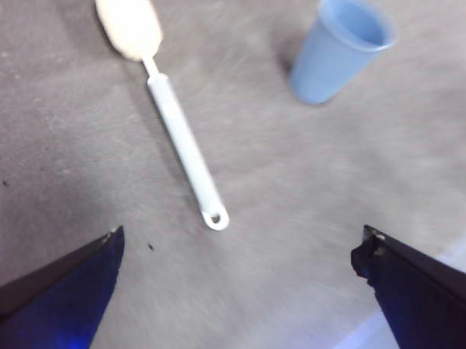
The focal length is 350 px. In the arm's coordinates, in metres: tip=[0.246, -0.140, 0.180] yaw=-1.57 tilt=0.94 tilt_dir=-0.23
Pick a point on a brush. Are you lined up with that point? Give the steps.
Brush: at (180, 137)
Where the gripper would land, going straight down: (179, 312)
Error right in the image ~ -0.015 m
Error up in the image ~ 0.151 m
Image right, in the arm's axes = (cos(yaw), sin(yaw)) = (cos(-1.57), sin(-1.57)) = (0.001, -1.000)
Image up, in the arm's axes = (-sin(yaw), cos(yaw)) = (1.000, 0.001)
Move = error right * image right + error up * image up = -0.015 * (0.001, -1.000) + 0.151 * (1.000, 0.001) = (0.151, 0.015) m
Goal = tip + move = (0.246, -0.140) + (0.151, 0.015) = (0.397, -0.125) m
Distance to move = sqrt(0.151**2 + 0.015**2) = 0.152 m
Lined up (within 0.02 m)? 0.152 >= 0.02, so no
